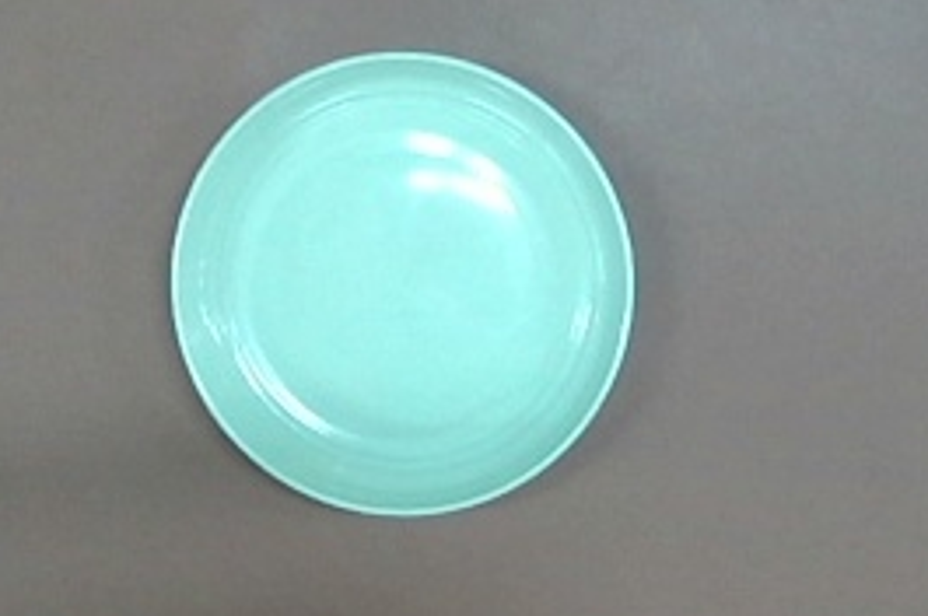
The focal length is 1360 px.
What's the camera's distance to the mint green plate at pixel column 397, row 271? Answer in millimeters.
603mm
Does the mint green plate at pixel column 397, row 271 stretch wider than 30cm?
No
